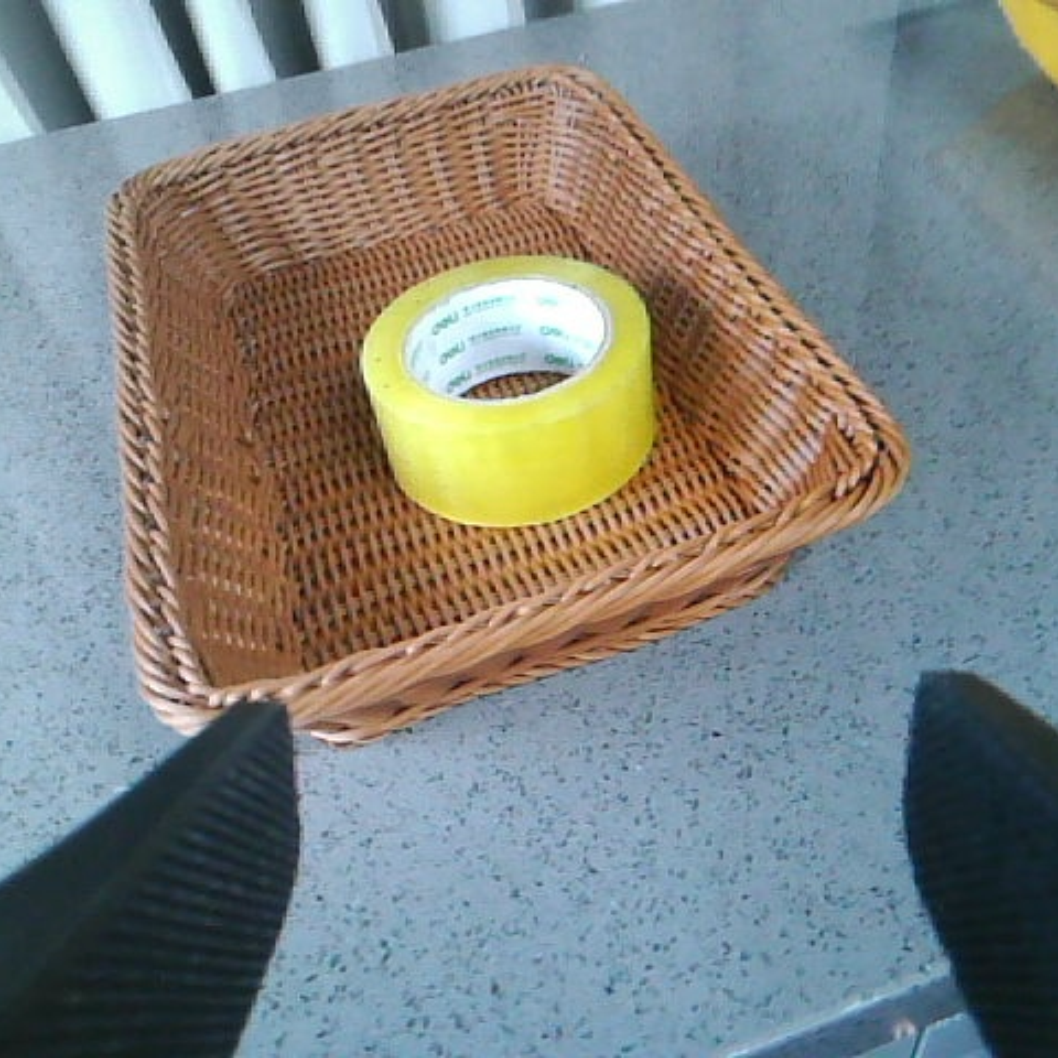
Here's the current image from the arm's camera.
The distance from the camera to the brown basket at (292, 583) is 39.2 centimetres.
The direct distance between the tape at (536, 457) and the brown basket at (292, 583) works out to 10.1 centimetres.
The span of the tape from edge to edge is 10.1 centimetres.
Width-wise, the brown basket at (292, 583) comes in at 23.9 centimetres.
